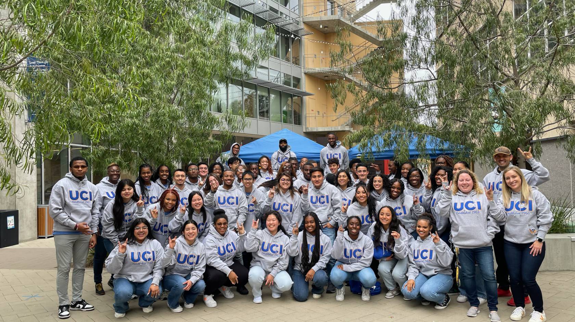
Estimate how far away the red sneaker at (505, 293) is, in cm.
637.1
